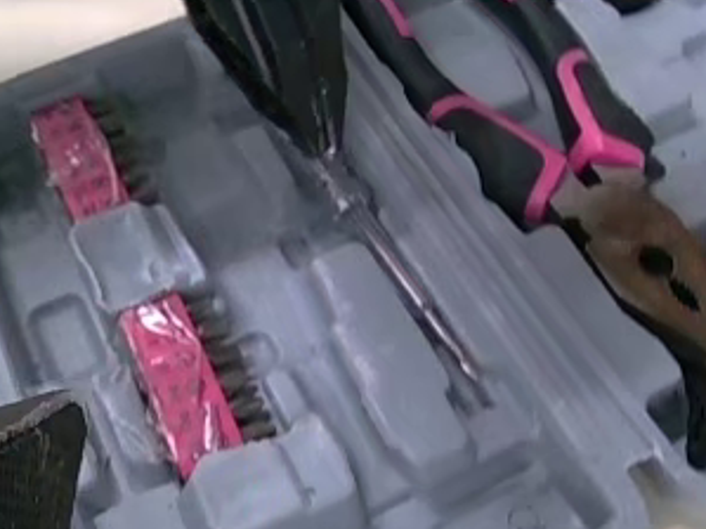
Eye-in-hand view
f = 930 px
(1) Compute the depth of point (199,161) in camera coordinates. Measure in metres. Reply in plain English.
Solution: Depth: 0.263 metres.
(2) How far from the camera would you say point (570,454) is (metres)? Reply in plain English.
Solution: The depth is 0.201 metres.
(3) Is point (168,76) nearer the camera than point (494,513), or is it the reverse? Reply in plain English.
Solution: Point (494,513) sits closer.
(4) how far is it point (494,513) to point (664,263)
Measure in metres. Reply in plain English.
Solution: 0.078 metres or so.
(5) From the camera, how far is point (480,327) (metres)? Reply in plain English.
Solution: It's 0.222 metres away.
